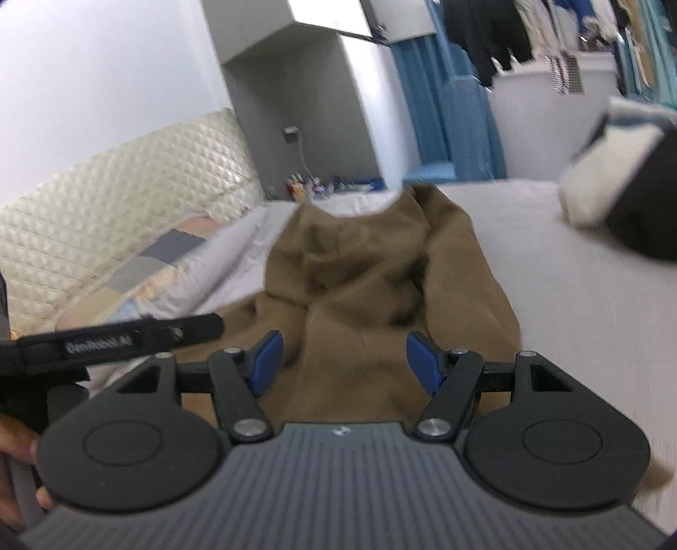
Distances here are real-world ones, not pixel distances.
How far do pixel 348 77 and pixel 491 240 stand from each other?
1.345 m

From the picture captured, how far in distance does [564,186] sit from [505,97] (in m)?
2.017

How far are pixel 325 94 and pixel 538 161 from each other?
1740mm

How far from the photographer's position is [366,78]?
1626 mm

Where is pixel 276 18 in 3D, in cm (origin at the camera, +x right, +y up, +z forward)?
(-30.0, 108.6, 104.7)

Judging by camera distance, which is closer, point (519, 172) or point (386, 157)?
point (386, 157)

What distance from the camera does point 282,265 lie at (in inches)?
20.75

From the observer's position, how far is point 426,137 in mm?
2292

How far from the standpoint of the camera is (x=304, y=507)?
0.123ft

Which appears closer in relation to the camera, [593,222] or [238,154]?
[593,222]

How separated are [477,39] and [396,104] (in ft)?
3.158

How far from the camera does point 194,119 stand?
1156 millimetres

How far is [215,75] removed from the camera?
4.301 feet

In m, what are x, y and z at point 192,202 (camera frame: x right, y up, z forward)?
(-0.611, 0.251, 1.139)

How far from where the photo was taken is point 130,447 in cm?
4.2

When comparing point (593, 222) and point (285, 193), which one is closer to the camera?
point (593, 222)

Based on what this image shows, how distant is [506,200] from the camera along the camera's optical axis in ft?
2.252

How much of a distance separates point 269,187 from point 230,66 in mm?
708

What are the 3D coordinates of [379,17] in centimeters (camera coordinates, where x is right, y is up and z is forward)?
(26.3, 188.2, 183.3)

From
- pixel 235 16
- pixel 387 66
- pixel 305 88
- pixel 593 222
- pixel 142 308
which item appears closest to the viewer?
pixel 593 222

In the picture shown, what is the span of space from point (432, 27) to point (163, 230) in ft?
7.235

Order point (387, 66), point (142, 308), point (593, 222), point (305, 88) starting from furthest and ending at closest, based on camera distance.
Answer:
point (387, 66), point (305, 88), point (142, 308), point (593, 222)

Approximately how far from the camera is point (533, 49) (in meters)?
1.175
